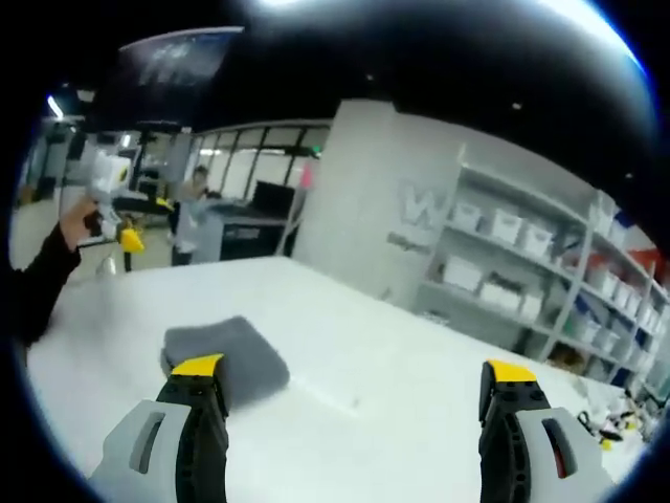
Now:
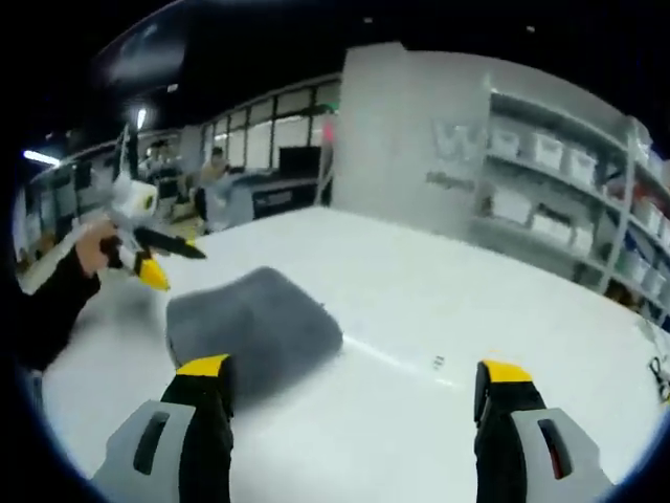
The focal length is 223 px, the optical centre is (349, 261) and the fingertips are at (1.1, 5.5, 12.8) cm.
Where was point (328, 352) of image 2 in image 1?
[277, 386]
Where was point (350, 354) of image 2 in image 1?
[294, 388]
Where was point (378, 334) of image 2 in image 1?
[316, 378]
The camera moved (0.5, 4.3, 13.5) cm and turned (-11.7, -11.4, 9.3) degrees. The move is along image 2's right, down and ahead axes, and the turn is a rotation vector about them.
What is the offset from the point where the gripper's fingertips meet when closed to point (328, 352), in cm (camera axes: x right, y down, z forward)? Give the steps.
Match in image 1: (277, 386)
Lens distortion: too large to triangulate
Depth: about 25.8 cm
Right of the camera: about -2.6 cm
Down from the camera: about 11.3 cm
From the fingertips = (right, down, depth) - fingertips = (-2.6, 11.3, 25.8) - (1.1, 5.5, 12.8) = (-3.7, 5.8, 13.0) cm
Would the fingertips close on that exact spot? no
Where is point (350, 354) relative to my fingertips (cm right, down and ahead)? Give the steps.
Match in image 1: (294, 388)
Lens distortion: too large to triangulate
Depth: about 27.8 cm
Right of the camera: about 0.1 cm
Down from the camera: about 12.4 cm
From the fingertips = (right, down, depth) - fingertips = (0.1, 12.4, 27.8) - (1.1, 5.5, 12.8) = (-1.0, 6.9, 15.0) cm
Would the fingertips close on that exact spot? no
